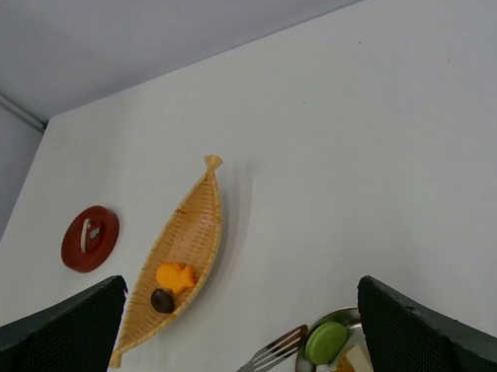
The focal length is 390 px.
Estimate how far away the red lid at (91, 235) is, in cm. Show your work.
Physical size ~ 10.9 cm
Opposite edges: (75, 269), (105, 208)
Apparent size = sqrt((105 - 75)**2 + (269 - 208)**2) = 68 px
Distance = focal length * physical size / apparent size = 390 * 10.9 / 68 = 62.5 cm
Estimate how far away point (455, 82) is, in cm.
44.3
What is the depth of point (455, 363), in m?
0.080
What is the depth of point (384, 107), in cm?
47.6
